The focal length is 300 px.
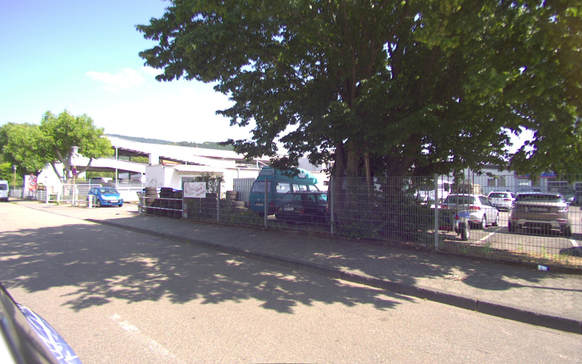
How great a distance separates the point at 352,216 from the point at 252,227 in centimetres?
354

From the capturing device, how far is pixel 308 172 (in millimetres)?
15477

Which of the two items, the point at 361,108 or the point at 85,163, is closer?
the point at 361,108

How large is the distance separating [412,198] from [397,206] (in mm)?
583

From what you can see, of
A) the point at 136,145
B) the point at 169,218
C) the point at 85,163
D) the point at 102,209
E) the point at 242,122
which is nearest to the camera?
the point at 242,122

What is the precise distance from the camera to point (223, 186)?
12.5 metres

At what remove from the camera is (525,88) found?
496 centimetres

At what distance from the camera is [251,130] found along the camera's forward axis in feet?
36.7

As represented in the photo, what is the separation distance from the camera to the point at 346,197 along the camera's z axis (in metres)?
8.13

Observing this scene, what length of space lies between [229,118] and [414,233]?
22.7 ft

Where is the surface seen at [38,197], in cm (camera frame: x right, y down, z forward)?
(-2739, 172, 3334)

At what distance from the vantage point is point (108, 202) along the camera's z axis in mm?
21661

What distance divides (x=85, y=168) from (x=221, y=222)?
42.2 meters

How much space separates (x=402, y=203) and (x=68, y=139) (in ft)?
121

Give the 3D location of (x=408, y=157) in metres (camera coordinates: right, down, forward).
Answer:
(3.31, -0.61, 8.18)

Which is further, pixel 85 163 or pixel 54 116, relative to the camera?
pixel 85 163

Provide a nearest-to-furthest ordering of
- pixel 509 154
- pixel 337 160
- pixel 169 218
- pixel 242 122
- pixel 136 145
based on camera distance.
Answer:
pixel 509 154
pixel 337 160
pixel 242 122
pixel 169 218
pixel 136 145

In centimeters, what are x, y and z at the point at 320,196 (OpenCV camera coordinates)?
(92, 39, 807)

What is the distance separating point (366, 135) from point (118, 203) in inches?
817

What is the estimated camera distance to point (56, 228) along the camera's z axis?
11.2 m

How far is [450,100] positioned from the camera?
26.0ft

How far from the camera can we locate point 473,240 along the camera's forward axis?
28.6 feet

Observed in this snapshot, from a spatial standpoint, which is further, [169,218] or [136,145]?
[136,145]
